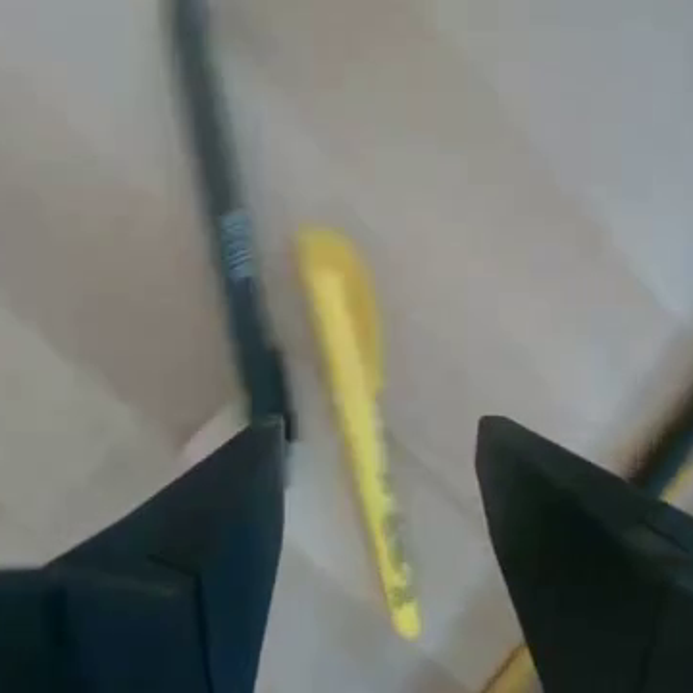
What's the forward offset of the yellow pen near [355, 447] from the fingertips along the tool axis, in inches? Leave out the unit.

2.9

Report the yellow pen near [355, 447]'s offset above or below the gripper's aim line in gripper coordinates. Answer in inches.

1.6 down

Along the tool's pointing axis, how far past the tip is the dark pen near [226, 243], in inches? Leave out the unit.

3.0

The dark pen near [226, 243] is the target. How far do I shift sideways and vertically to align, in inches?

1.4 to the left and 0.9 up

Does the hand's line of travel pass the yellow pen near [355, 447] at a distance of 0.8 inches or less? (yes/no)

No.

